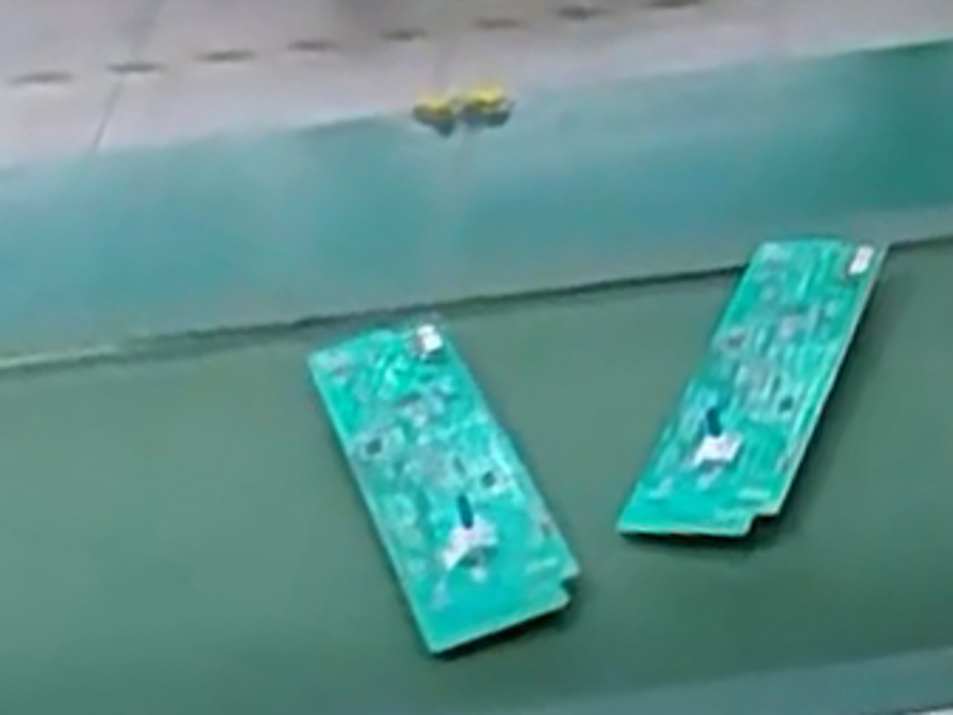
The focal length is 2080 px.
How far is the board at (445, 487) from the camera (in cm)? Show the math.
Endpoints: (379, 329), (510, 630)
True size ≈ 17.6 cm
Apparent size = √((510 - 379)² + (630 - 329)²) = 328 px
Distance = focal length · true size / apparent size = 2080 · 17.6 / 328 = 111.6 cm
